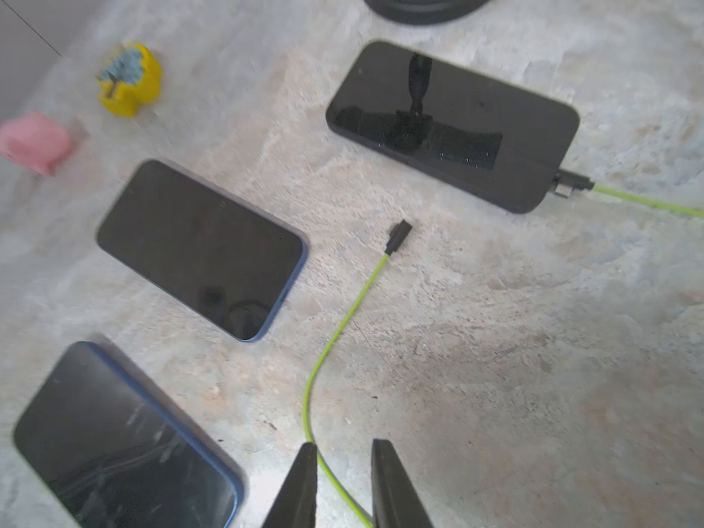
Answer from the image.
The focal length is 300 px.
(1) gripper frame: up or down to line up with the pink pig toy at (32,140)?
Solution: up
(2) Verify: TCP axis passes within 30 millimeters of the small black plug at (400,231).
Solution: no
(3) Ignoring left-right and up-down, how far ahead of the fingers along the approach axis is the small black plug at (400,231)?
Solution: roughly 112 millimeters
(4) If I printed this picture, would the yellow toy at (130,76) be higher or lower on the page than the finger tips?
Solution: higher
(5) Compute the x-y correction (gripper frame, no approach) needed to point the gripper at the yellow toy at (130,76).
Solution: left 178 millimeters, up 120 millimeters
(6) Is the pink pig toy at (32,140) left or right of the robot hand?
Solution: left
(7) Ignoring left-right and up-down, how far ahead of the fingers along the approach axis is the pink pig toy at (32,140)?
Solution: roughly 191 millimeters
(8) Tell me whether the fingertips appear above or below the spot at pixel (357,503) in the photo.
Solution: above
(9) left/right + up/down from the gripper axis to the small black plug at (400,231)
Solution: right 32 millimeters, up 34 millimeters
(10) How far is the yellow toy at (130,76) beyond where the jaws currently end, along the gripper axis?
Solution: roughly 228 millimeters
